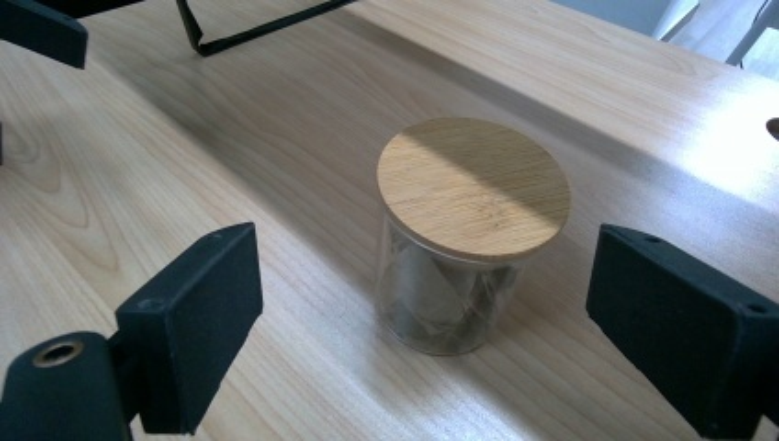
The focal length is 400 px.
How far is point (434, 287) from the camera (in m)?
0.143
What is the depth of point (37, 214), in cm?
22.7
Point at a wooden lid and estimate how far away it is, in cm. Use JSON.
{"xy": [474, 184], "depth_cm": 13.8}
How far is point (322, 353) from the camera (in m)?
0.183
